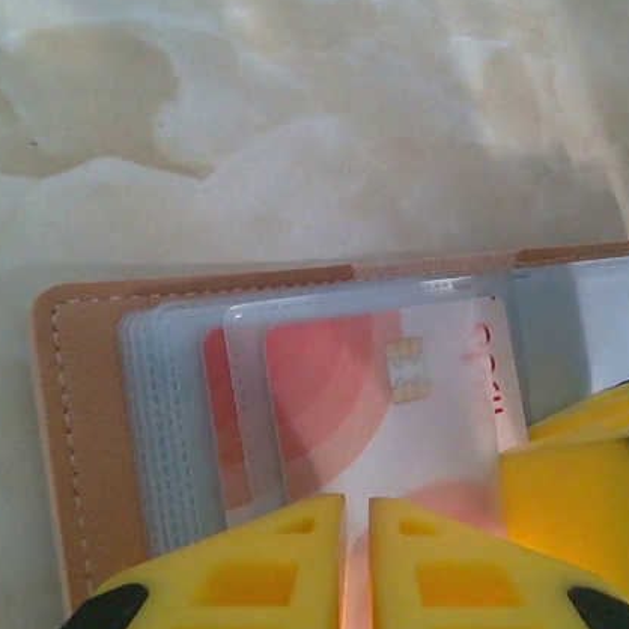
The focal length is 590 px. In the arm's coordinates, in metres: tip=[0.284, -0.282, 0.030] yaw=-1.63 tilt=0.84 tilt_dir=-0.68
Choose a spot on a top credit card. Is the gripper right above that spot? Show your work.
Top credit card: pixel (378, 398)
Spot straight below the gripper: (305, 513)
Gap right in the image: about 0.006 m
Gap up in the image: about 0.020 m
Image right, in the arm's axes = (cos(yaw), sin(yaw)) = (cos(-1.63), sin(-1.63)) = (-0.059, -0.998)
Image up, in the arm's axes = (-sin(yaw), cos(yaw)) = (0.998, -0.059)
Move = gap right * image right + gap up * image up = 0.006 * (-0.059, -0.998) + 0.020 * (0.998, -0.059) = (0.020, -0.007) m
Target = tip + move = (0.284, -0.282) + (0.020, -0.007) = (0.304, -0.289) m
Distance to move = sqrt(0.020^2 + (-0.007)^2) = 0.021 m
Lined up (within 0.02 m)? 0.021 >= 0.02, so no
